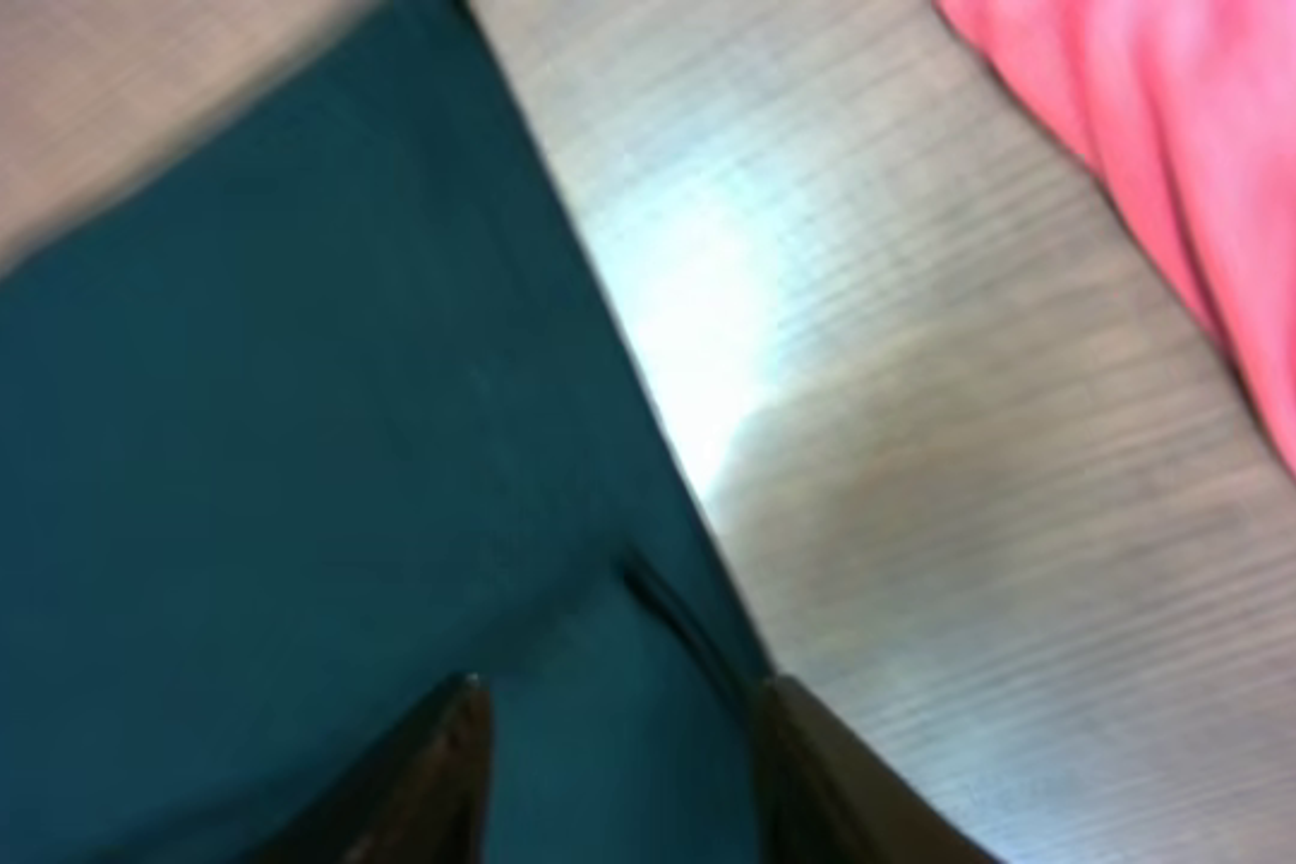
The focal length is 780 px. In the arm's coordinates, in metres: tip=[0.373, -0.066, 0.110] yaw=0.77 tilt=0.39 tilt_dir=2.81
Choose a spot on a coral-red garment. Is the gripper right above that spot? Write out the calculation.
Coral-red garment: pixel (1213, 97)
Where the gripper would land: (700, 523)
Offset right in the image: about 0.112 m
Offset up in the image: about 0.102 m
Image right, in the arm's axes = (cos(yaw), sin(yaw)) = (cos(0.77), sin(0.77)) = (0.718, 0.696)
Image up, in the arm's axes = (-sin(yaw), cos(yaw)) = (-0.696, 0.718)
Move = offset right * image right + offset up * image up = 0.112 * (0.718, 0.696) + 0.102 * (-0.696, 0.718) = (0.009, 0.151) m
Target = tip + move = (0.373, -0.066) + (0.009, 0.151) = (0.382, 0.085) m
Length of the move = sqrt(0.009^2 + 0.151^2) = 0.151 m
Lined up (within 0.02 m)? 0.151 >= 0.02, so no
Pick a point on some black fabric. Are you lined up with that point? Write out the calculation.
Black fabric: pixel (270, 481)
Where the gripper would land: (700, 523)
Offset right in the image: about -0.131 m
Offset up in the image: about 0.007 m
Image right, in the arm's axes = (cos(yaw), sin(yaw)) = (cos(0.77), sin(0.77)) = (0.718, 0.696)
Image up, in the arm's axes = (-sin(yaw), cos(yaw)) = (-0.696, 0.718)
Move = offset right * image right + offset up * image up = -0.131 * (0.718, 0.696) + 0.007 * (-0.696, 0.718) = (-0.099, -0.086) m
Target = tip + move = (0.373, -0.066) + (-0.099, -0.086) = (0.274, -0.152) m
Length of the move = sqrt((-0.099)^2 + (-0.086)^2) = 0.131 m
Lined up (within 0.02 m)? 0.131 >= 0.02, so no
